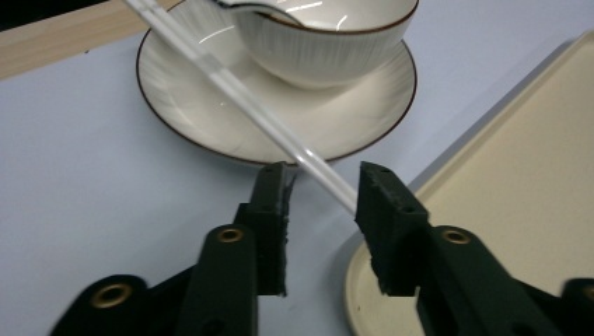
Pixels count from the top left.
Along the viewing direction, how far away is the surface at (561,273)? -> roughly 6.6 inches
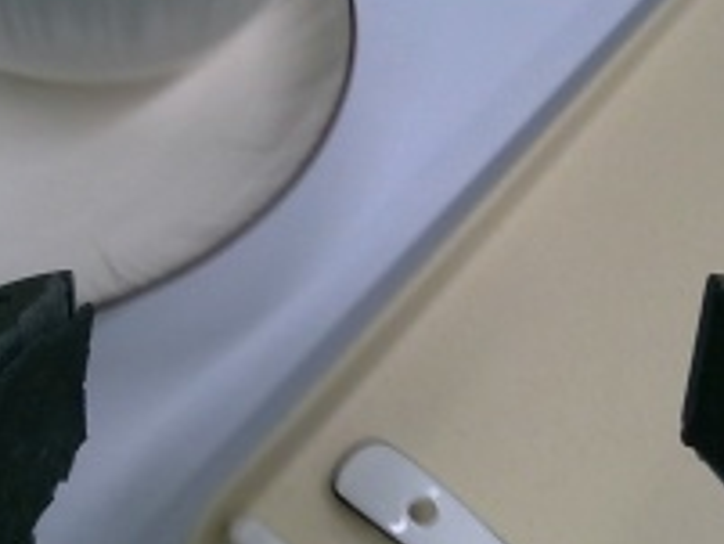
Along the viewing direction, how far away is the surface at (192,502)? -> roughly 6.9 inches
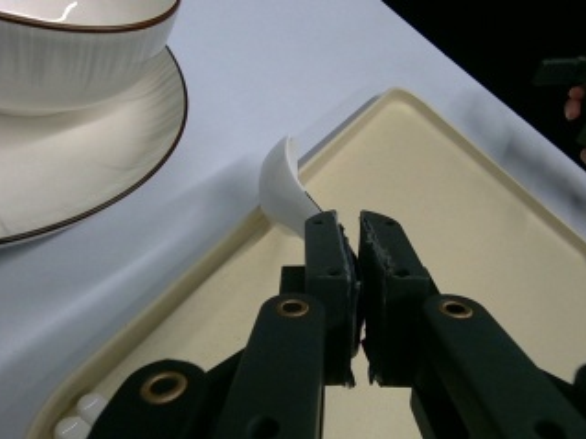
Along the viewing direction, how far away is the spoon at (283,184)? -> roughly 6.4 inches
